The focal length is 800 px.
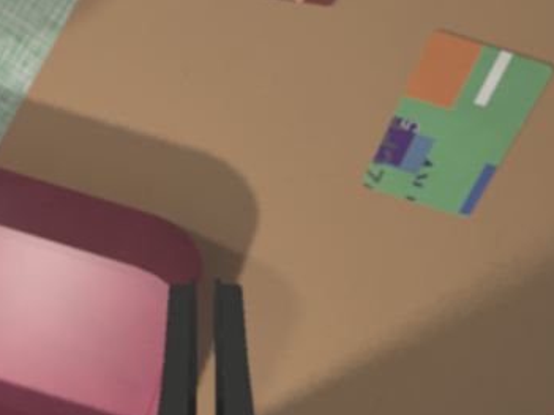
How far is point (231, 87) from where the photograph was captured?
37.1cm

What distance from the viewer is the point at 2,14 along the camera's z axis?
35.9 cm

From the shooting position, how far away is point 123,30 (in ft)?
1.17

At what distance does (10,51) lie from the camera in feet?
1.21

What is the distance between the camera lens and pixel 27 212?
1.279ft
